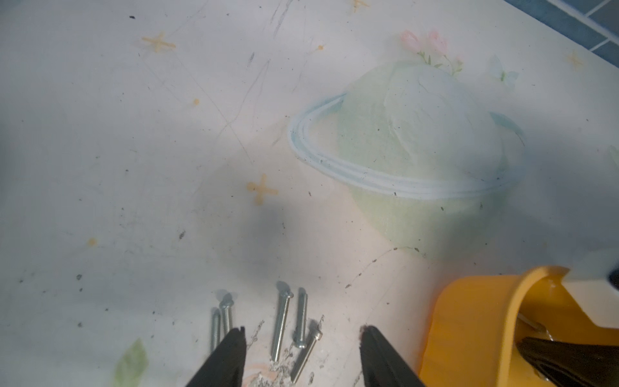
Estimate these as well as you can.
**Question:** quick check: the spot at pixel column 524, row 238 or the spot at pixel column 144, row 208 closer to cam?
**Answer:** the spot at pixel column 144, row 208

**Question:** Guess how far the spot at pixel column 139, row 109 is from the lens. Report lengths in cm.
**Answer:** ~15.9 centimeters

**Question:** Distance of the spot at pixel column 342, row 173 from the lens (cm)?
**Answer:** ~18.7 centimeters

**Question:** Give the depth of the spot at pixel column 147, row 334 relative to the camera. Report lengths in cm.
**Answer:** ~13.6 centimeters

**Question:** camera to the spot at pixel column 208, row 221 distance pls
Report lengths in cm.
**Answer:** ~15.5 centimeters

